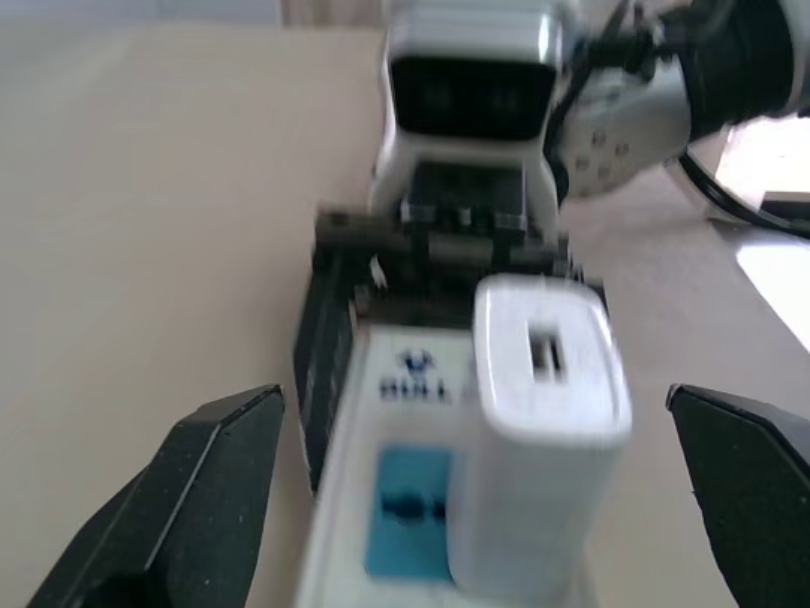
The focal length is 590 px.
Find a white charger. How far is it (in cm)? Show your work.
Position in the image: (550, 411)
Edge pixels: (472, 430), (621, 450)
Size in pixels = √((621 − 472)² + (450 − 430)²) = 150 px
Actual size ≈ 2.2 cm
Distance from the camera = focal length × actual size / size in pixels = 590 × 2.2 / 150 = 8.7 cm
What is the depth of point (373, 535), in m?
0.120
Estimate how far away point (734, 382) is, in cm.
21.5
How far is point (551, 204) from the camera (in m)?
0.193
